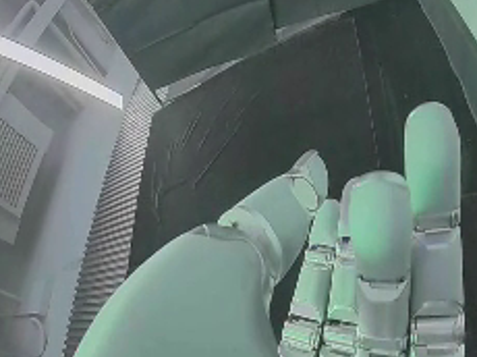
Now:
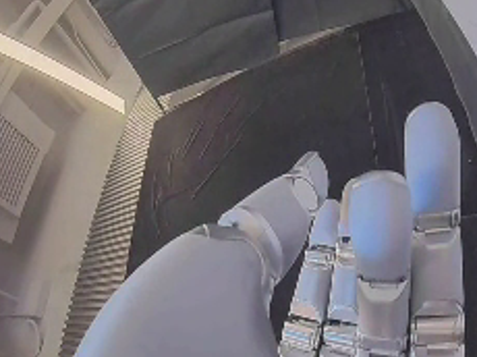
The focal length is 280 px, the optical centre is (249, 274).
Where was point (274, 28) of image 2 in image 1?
[270, 15]
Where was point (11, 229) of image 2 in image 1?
[12, 229]
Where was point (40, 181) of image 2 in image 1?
[40, 180]
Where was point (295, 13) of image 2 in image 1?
[291, 0]
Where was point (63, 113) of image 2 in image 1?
[61, 111]
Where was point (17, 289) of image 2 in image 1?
[20, 289]
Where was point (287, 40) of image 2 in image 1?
[283, 27]
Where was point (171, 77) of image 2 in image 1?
[168, 70]
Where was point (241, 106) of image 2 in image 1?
[239, 95]
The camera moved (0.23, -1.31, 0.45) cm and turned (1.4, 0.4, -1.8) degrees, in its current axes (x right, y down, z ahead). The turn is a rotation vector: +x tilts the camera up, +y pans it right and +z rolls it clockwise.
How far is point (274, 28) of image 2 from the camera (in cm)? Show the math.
Match in image 1: (270, 15)
Lens distortion: too large to triangulate
Estimated depth ≈ 102.4 cm
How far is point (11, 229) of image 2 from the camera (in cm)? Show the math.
Match in image 1: (12, 229)
Lens distortion: too large to triangulate
Estimated depth ≈ 154.9 cm
